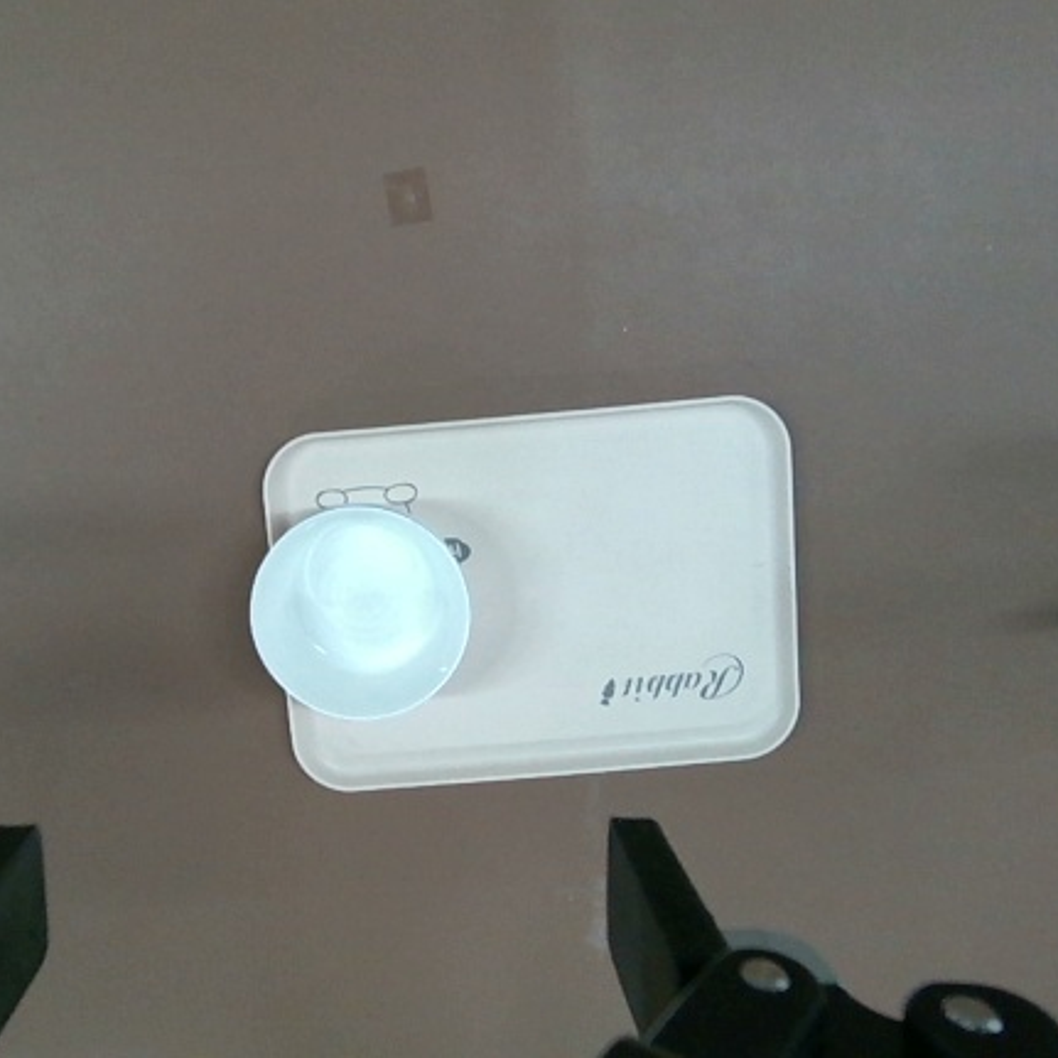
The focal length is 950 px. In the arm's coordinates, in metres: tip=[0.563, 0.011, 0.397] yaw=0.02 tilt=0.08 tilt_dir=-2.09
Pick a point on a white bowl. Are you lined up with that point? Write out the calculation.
White bowl: pixel (359, 592)
Spot straight below the gripper: (400, 480)
Offset right in the image ≈ -0.024 m
Offset up in the image ≈ -0.063 m
Image right, in the arm's axes = (cos(yaw), sin(yaw)) = (cos(0.02), sin(0.02)) = (1.000, 0.020)
Image up, in the arm's axes = (-sin(yaw), cos(yaw)) = (-0.020, 1.000)
Move = offset right × image right + offset up × image up = -0.024 × (1.000, 0.020) + (-0.063) × (-0.020, 1.000) = (-0.023, -0.063) m
New position = tip + move = (0.563, 0.011) + (-0.023, -0.063) = (0.540, -0.052) m
Length of the move = √((-0.023)² + (-0.063)²) = 0.067 m
Lined up (within 0.02 m)? 0.067 ≥ 0.02, so no
